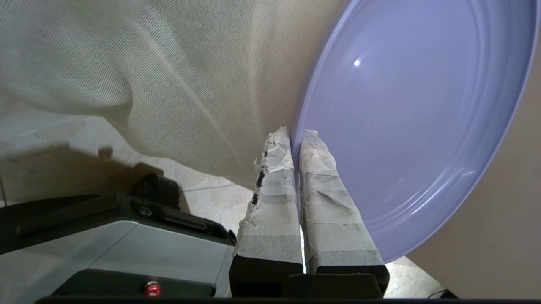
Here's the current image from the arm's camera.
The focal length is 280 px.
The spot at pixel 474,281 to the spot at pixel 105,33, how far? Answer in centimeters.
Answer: 30.8 centimeters.
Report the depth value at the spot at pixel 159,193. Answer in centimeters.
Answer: 55.6 centimeters.
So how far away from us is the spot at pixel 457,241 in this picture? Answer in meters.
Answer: 0.245 meters.
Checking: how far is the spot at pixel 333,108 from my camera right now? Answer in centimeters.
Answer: 15.4 centimeters.
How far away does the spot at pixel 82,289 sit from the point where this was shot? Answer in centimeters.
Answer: 40.0 centimeters.
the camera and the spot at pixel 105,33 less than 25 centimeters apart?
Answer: Yep.
